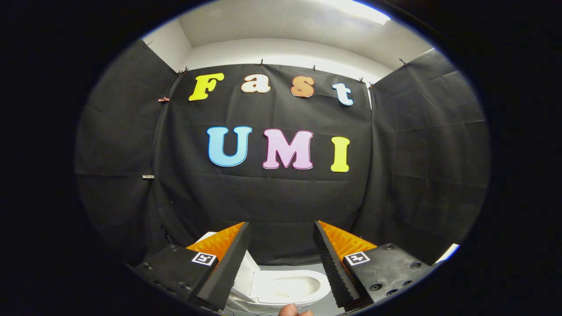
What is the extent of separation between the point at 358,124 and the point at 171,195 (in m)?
1.702

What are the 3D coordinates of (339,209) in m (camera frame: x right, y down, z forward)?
(0.434, 0.413, 1.026)

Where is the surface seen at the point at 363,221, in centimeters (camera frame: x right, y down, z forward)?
(68.9, 57.4, 102.2)

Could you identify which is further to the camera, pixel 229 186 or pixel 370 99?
pixel 370 99

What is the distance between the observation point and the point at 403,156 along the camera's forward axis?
76.1 cm

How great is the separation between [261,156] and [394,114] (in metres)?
1.109

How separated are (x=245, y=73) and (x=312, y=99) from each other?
64.1cm

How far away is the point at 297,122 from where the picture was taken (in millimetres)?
1011

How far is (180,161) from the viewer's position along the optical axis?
862 mm

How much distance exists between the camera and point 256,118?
966 millimetres

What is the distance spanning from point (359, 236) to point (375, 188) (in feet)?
1.695

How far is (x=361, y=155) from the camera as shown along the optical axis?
1.077 m

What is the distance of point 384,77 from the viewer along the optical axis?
0.832m

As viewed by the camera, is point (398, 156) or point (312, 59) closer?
point (398, 156)

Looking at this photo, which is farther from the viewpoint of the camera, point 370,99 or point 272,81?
point 370,99

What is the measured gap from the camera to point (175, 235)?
32.92 inches

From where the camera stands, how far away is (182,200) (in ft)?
2.842

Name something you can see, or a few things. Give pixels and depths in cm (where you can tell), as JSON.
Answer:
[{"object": "white toilet", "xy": [287, 287]}, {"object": "grey floor strip", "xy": [312, 267], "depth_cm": 92.4}, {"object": "white lid", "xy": [249, 268]}]
